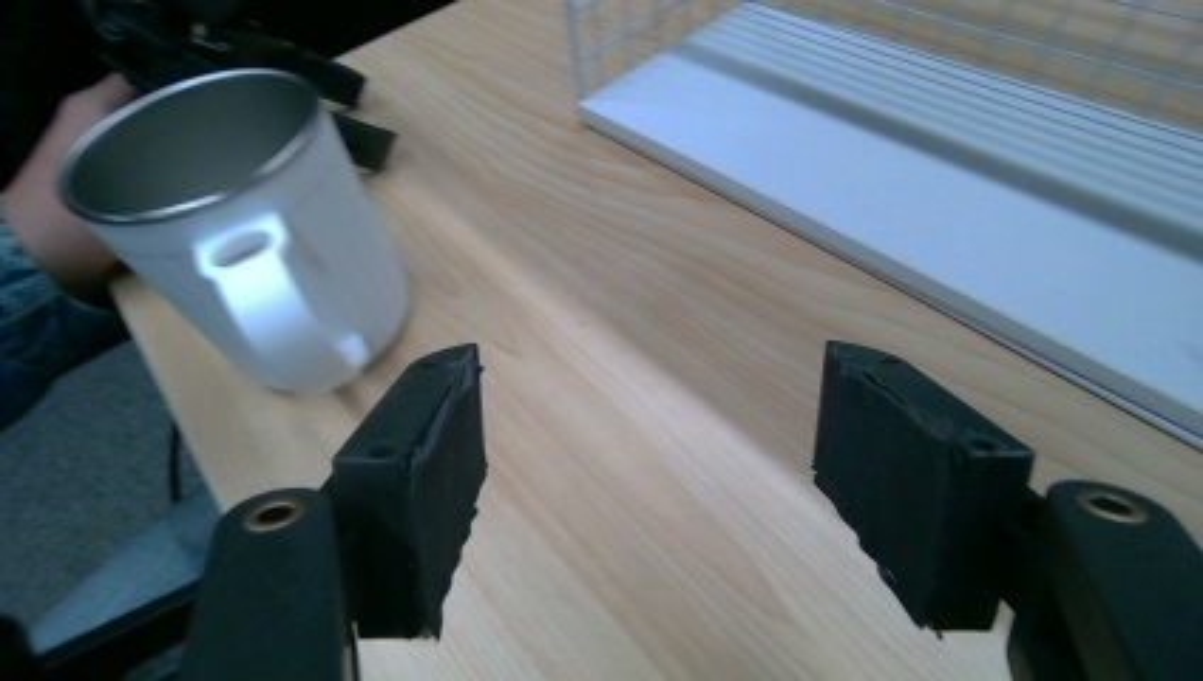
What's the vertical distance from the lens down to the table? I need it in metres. Around 0.206 m
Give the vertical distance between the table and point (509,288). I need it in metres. Around 0.000 m
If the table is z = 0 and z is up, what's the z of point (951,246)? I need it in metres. Around 0.016 m
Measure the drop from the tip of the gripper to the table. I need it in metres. Around 0.113 m
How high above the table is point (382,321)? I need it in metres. Around 0.019 m
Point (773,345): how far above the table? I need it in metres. Around 0.000 m
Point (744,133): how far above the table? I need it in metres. Around 0.016 m
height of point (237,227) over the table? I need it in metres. Around 0.090 m
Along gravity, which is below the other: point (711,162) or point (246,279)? Point (711,162)
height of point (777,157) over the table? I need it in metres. Around 0.016 m
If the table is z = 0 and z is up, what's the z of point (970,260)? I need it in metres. Around 0.016 m
